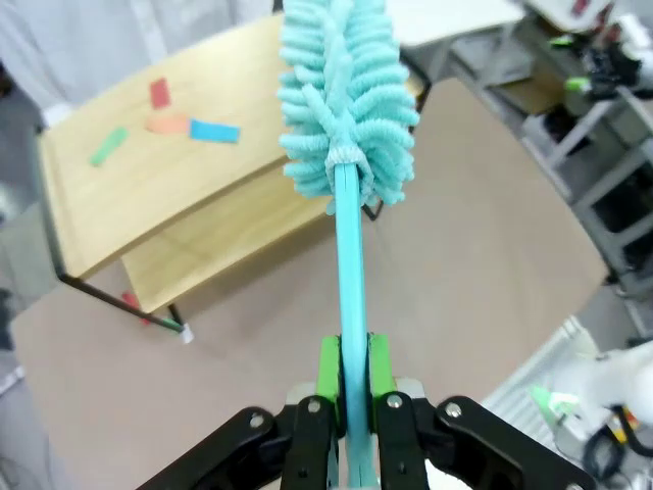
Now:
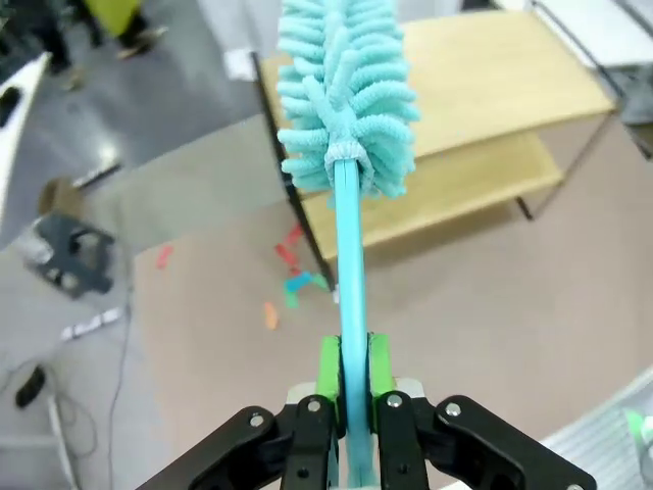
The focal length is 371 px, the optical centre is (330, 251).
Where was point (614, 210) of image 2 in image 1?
[474, 190]
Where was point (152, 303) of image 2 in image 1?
[31, 368]
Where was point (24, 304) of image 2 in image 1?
out of view
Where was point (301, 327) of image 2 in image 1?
[159, 371]
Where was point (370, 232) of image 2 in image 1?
[185, 277]
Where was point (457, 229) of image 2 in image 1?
[296, 244]
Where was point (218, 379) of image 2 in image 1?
[101, 432]
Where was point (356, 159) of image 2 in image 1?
moved
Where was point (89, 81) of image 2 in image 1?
out of view
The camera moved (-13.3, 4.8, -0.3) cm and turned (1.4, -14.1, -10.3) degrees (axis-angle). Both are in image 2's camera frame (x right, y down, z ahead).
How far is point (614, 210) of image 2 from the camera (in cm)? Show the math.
Same point in image 1: (474, 190)
Lens distortion: too large to triangulate
Estimated depth ≈ 62.7 cm
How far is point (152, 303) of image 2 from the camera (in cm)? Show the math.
Same point in image 1: (31, 368)
Lens distortion: too large to triangulate
Estimated depth ≈ 68.1 cm
